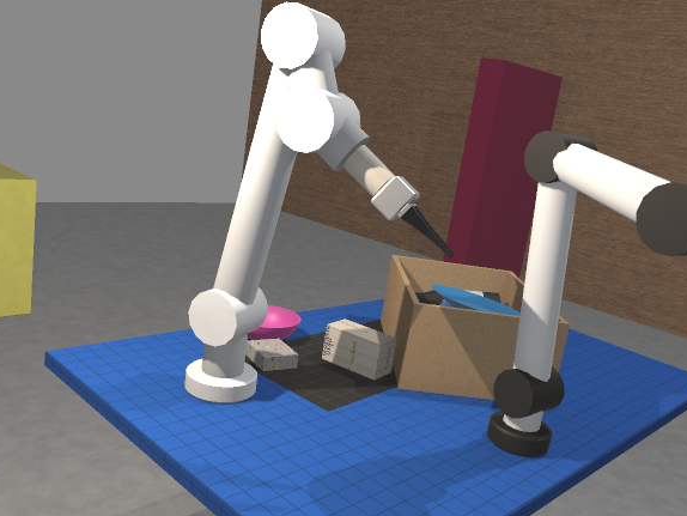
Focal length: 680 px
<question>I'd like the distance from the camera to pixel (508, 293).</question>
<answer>161.9 cm</answer>
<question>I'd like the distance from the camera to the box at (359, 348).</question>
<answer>131.5 cm</answer>
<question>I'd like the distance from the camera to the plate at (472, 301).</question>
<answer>147.6 cm</answer>
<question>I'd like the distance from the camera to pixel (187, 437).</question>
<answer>99.9 cm</answer>
